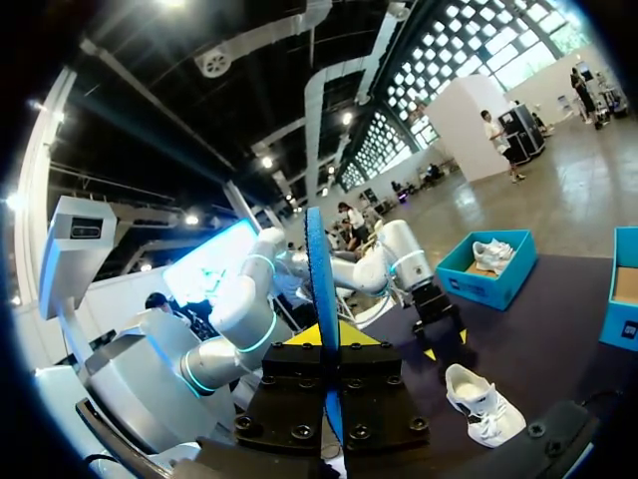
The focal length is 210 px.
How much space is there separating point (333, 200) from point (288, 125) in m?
3.183

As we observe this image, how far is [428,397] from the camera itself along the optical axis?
0.445 metres

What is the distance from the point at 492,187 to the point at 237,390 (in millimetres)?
5535

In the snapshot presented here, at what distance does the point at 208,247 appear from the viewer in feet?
5.628

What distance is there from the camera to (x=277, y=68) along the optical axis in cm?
347.1

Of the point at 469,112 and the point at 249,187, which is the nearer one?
the point at 469,112

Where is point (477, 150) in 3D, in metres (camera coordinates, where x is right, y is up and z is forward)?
(3.826, 2.531, 4.204)

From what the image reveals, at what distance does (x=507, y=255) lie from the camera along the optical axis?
2.029 feet

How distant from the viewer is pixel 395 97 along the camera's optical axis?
594.1cm

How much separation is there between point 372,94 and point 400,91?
1058 mm

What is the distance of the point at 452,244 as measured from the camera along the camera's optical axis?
9.733 feet

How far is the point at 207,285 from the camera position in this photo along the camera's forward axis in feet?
5.422

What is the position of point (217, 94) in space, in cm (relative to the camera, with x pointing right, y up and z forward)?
(-255.8, 334.9, 323.1)

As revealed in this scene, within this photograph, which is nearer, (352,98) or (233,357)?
(233,357)

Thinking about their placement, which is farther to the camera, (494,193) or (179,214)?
(179,214)

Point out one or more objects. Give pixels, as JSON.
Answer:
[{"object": "insole", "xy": [321, 289]}]

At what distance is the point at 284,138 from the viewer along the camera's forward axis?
6.027 meters

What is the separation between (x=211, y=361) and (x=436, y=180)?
781.6cm
